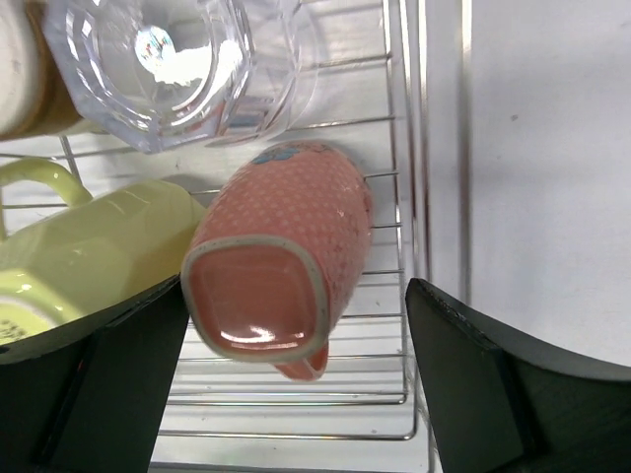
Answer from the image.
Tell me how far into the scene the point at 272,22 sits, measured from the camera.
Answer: Looks like 13.8 centimetres.
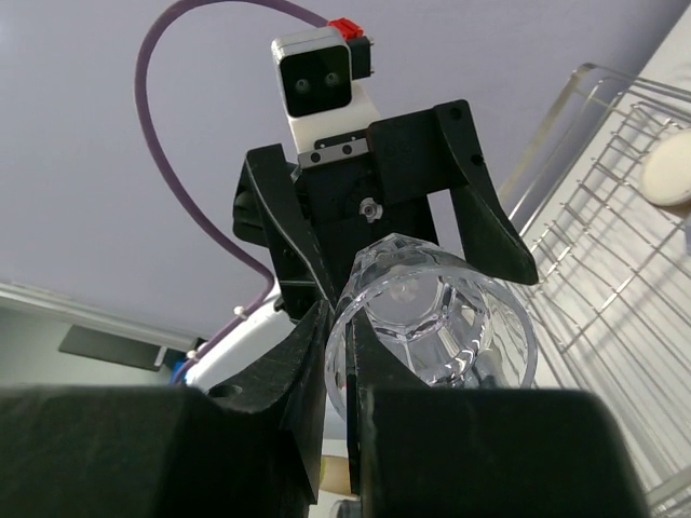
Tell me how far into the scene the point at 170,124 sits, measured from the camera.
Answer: Looks like 61.7 centimetres.
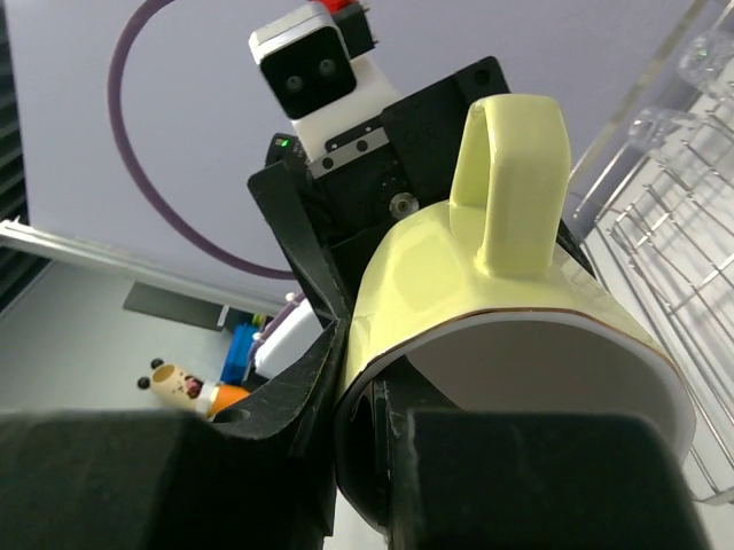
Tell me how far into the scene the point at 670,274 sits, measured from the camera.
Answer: Looks like 51.7 centimetres.
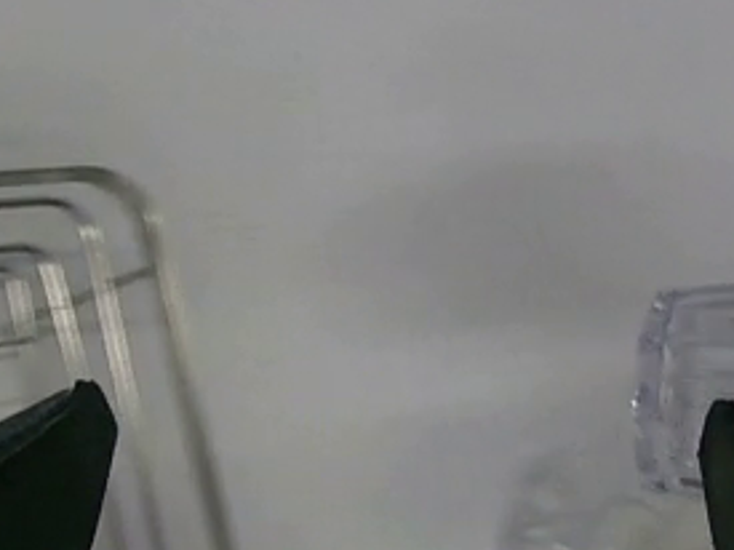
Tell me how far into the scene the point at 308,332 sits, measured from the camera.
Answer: Looks like 50.0 centimetres.
